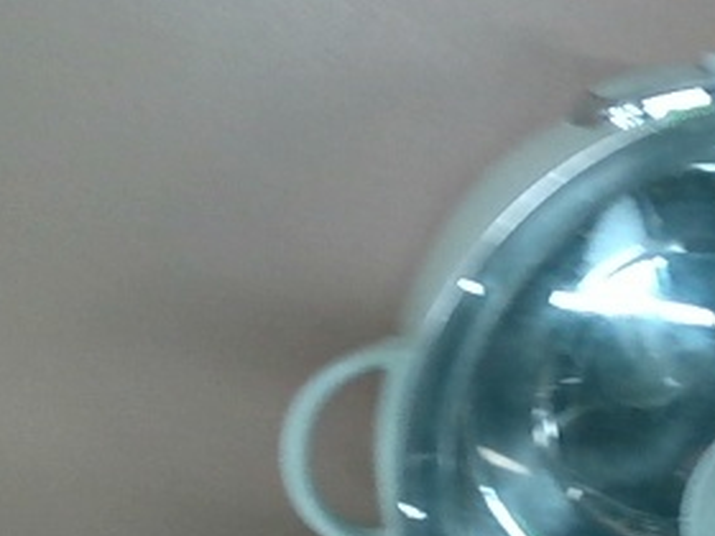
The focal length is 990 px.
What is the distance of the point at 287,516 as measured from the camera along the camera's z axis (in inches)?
17.82

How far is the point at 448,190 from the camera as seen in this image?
42.6cm

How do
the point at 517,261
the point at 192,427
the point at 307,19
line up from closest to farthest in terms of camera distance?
the point at 517,261, the point at 307,19, the point at 192,427

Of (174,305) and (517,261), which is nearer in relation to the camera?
(517,261)

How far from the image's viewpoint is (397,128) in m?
0.424

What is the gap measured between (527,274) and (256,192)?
0.172 meters

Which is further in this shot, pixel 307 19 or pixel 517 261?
pixel 307 19

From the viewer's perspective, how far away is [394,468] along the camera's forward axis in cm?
29.7

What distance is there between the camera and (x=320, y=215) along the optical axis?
0.432 meters

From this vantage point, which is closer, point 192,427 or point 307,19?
point 307,19

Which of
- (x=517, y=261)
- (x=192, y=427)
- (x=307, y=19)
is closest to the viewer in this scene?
(x=517, y=261)

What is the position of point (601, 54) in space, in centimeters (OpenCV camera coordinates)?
(10.1, -8.8, 41.3)

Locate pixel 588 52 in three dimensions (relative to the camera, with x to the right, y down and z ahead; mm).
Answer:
(96, -89, 413)

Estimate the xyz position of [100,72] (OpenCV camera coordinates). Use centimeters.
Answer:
(-10.1, -7.7, 43.1)

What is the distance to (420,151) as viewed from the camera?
42.5 centimetres

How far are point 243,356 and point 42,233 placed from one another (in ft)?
0.315

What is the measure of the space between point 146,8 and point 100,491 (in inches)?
8.16

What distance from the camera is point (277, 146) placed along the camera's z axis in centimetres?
43.0

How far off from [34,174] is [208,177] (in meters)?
0.070

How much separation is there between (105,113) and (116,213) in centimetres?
4.0

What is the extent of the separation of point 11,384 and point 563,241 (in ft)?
0.889

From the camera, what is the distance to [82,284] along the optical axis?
445mm

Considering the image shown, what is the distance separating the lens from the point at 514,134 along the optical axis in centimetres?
42.0
